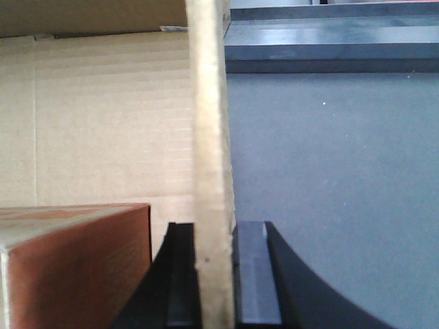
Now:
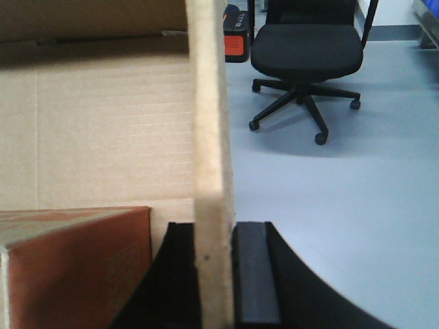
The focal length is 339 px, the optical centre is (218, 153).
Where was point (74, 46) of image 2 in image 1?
[72, 42]
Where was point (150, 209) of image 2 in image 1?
[150, 206]
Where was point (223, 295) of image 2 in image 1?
[224, 297]
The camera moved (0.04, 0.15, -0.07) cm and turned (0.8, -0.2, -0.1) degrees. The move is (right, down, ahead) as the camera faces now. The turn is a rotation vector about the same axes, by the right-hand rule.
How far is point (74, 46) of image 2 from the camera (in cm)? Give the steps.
In image 1: (72, 42)
Lens distortion: small
Corrected for the turn = (72, 42) rotated by (-0.8, 0.2, 0.1) degrees = (74, 47)
Parallax in y = 47 - 46 = 1 px, too small to triangulate
Depth by eye ≈ 28.5 cm
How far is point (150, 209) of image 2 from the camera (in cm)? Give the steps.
In image 1: (150, 206)
Lens distortion: small
Corrected for the turn = (150, 206) rotated by (-0.8, 0.2, 0.1) degrees = (151, 211)
Parallax in y = 211 - 209 = 2 px, too small to triangulate
Depth by eye ≈ 25.6 cm
